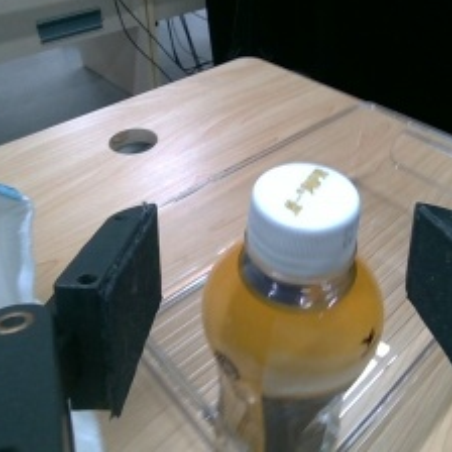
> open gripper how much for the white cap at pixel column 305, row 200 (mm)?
28 millimetres
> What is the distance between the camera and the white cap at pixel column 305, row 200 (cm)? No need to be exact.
Maybe 11 centimetres.
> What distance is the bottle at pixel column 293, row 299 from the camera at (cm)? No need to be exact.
Roughly 12 centimetres.
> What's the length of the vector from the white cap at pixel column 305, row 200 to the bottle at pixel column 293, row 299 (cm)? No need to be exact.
About 3 centimetres, straight-line.
